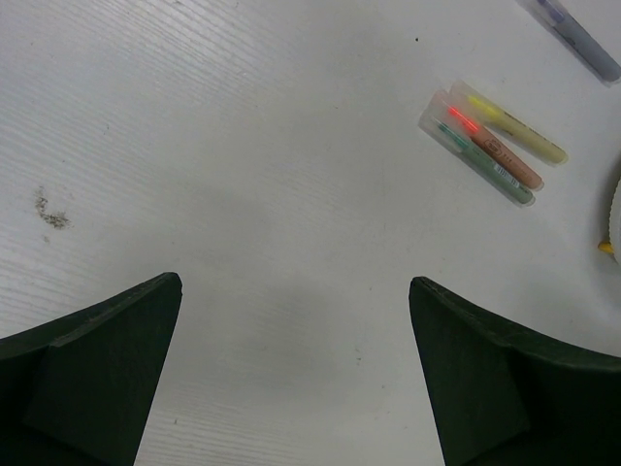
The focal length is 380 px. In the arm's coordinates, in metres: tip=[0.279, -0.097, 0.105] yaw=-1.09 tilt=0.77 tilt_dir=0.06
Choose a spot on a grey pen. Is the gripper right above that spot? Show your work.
Grey pen: pixel (598, 57)
Spot straight below the gripper: (244, 239)
Error right in the picture ≈ 0.271 m
Error up in the picture ≈ 0.126 m
Picture right, in the arm's axes = (cos(yaw), sin(yaw)) = (cos(-1.09), sin(-1.09)) = (0.462, -0.887)
Picture up, in the arm's axes = (-sin(yaw), cos(yaw)) = (0.887, 0.462)
Move = error right × picture right + error up × picture up = 0.271 × (0.462, -0.887) + 0.126 × (0.887, 0.462) = (0.237, -0.182) m
Goal = tip + move = (0.279, -0.097) + (0.237, -0.182) = (0.516, -0.279) m
Length of the move = √(0.237² + (-0.182)²) = 0.299 m
Lined up (within 0.02 m)? 0.299 ≥ 0.02, so no
